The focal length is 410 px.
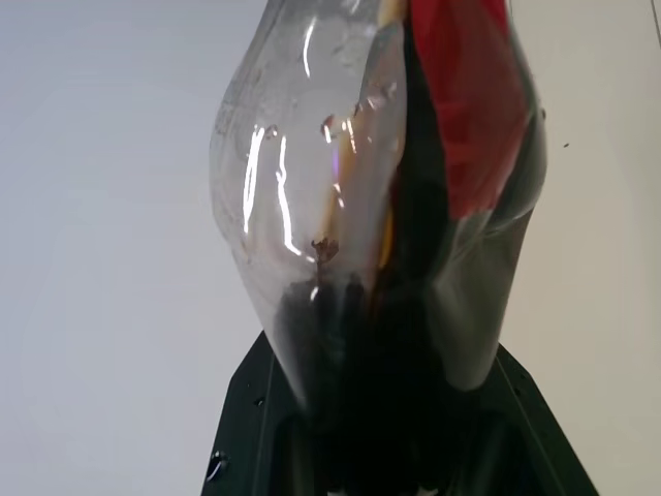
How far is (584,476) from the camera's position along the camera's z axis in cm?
6.0

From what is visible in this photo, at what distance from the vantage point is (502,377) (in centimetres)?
7.3

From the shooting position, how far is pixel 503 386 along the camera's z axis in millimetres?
71

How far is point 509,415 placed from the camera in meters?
0.07

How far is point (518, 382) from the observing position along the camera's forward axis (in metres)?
0.07

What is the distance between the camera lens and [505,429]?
0.217 feet

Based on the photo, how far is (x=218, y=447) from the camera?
0.195 ft

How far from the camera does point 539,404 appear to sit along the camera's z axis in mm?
70

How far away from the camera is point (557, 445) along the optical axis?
0.206 feet

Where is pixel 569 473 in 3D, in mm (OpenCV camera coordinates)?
(35, 33, 59)
